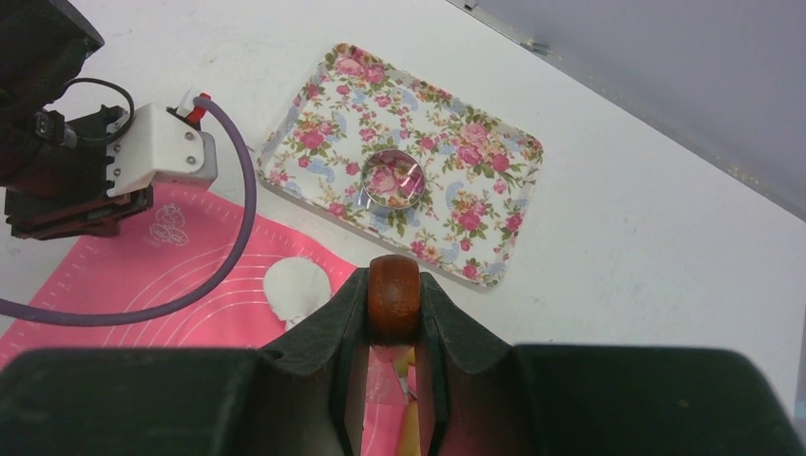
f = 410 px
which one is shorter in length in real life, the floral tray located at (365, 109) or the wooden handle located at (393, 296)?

The wooden handle

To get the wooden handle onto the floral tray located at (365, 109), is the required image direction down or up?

Up

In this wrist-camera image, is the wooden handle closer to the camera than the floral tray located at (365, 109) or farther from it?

Closer

